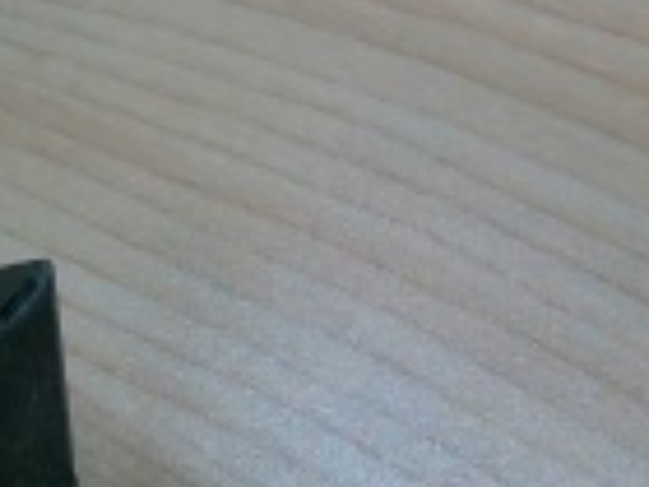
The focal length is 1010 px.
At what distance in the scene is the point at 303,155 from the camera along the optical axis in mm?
133

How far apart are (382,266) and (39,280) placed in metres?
0.047

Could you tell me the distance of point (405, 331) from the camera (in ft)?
0.391

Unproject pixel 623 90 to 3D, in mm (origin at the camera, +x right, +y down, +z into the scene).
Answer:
(40, -20, 131)

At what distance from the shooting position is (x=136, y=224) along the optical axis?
0.428 ft

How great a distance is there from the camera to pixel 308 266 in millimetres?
125

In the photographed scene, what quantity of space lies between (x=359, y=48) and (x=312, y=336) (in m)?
0.043

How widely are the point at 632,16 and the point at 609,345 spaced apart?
1.94 inches

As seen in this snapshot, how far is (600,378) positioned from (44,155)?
78 mm

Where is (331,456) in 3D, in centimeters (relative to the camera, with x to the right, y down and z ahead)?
(0.1, 2.4, 11.3)

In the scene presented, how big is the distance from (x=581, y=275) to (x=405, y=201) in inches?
0.94

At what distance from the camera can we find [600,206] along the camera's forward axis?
0.123m

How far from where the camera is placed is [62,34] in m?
0.147

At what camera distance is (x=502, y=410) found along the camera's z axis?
0.371 ft

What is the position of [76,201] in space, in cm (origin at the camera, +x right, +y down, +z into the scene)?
(-3.2, -0.5, 13.3)

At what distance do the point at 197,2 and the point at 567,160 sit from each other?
0.058 metres

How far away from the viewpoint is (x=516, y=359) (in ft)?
0.380

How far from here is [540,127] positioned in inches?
5.13
